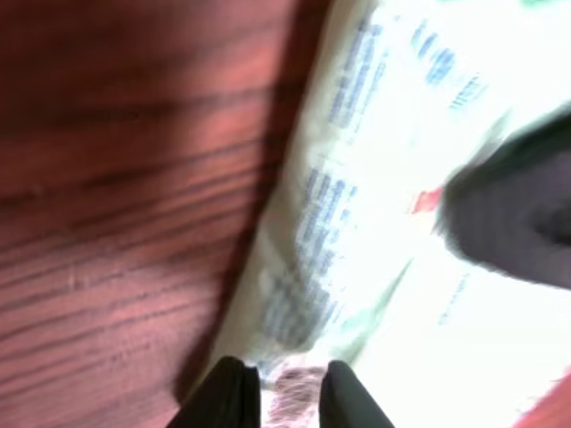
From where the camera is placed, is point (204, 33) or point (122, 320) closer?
point (204, 33)

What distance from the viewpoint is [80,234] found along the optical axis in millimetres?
96

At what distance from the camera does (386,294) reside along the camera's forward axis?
0.407ft

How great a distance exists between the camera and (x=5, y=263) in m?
0.094

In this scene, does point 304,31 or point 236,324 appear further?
point 236,324

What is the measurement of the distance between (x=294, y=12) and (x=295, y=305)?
67mm

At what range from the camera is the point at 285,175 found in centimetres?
10.6

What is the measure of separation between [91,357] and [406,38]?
100mm

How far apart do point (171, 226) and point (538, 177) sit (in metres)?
0.073

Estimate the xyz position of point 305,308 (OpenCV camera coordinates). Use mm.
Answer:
(5, 24, 117)

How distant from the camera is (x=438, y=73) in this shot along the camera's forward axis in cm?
9.7

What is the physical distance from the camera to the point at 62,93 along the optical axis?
0.083 metres

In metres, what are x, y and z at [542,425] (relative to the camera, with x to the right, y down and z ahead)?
(0.113, 0.093, 0.204)

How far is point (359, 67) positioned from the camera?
0.308 ft

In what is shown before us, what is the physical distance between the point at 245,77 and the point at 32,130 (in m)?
0.041

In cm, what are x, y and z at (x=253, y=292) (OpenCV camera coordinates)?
(-0.8, 1.9, 11.5)

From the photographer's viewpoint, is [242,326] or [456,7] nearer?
[456,7]

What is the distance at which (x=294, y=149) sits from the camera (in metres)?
0.103

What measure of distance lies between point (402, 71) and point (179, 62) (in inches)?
1.74

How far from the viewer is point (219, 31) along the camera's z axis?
8.8 cm

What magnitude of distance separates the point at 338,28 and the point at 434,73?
2.2 centimetres
